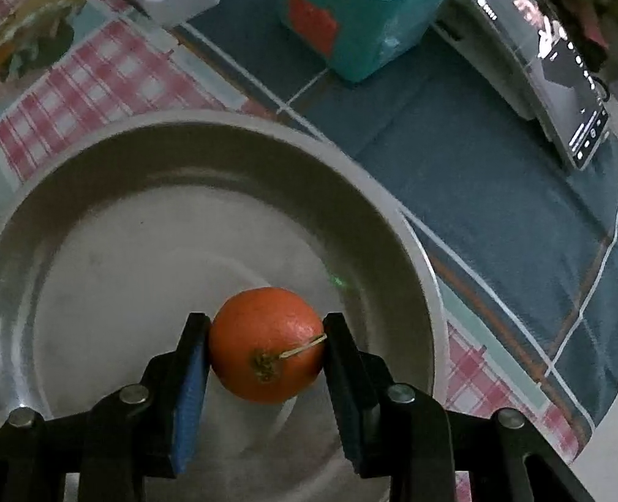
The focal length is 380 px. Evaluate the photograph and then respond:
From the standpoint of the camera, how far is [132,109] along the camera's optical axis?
0.626ft

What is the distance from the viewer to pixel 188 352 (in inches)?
3.69

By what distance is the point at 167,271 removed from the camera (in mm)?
180

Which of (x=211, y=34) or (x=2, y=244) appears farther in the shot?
(x=211, y=34)

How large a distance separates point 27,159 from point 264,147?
15.5 cm

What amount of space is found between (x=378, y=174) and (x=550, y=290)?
12.7 centimetres

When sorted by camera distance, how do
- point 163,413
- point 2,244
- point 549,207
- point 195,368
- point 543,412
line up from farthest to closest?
point 549,207, point 543,412, point 2,244, point 195,368, point 163,413

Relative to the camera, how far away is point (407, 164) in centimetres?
19.9

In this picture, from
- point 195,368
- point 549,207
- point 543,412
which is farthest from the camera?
point 549,207

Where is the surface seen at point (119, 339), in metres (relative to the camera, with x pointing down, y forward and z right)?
(0.047, 0.172, -0.096)

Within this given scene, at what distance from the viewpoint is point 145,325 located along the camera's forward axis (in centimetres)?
17.4

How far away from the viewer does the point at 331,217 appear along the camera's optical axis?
0.174 metres

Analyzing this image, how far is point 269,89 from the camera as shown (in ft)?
0.658

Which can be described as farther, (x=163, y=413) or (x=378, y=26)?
(x=378, y=26)

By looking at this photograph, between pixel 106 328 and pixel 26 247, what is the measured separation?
6.2 centimetres

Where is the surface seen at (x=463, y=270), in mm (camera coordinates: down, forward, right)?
(11, 190, 83)

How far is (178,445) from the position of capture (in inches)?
2.70

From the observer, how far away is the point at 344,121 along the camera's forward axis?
0.659 ft

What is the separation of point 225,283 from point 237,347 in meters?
0.081

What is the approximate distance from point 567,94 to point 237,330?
0.241 meters

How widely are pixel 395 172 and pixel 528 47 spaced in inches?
4.80

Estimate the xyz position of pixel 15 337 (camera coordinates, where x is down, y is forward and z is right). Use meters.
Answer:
(0.051, 0.155, -0.157)

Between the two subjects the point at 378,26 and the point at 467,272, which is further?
the point at 467,272
